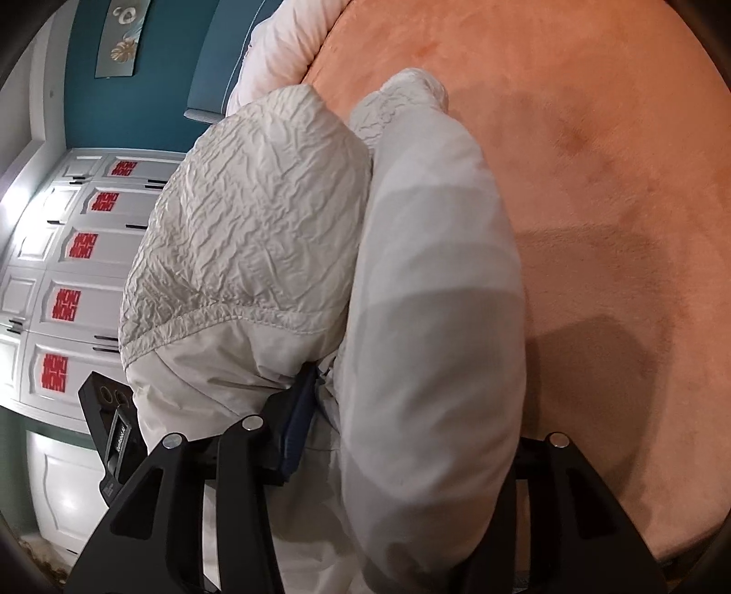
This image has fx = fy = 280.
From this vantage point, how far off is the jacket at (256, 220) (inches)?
I'd say 3.6 in.
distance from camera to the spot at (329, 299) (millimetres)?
It's 95 mm away.
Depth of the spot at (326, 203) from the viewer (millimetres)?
89 mm or so.
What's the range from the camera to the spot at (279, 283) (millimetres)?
95 mm, roughly.
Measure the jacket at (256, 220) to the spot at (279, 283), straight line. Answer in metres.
The distance is about 0.024 m.
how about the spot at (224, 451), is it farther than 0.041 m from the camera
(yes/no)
yes
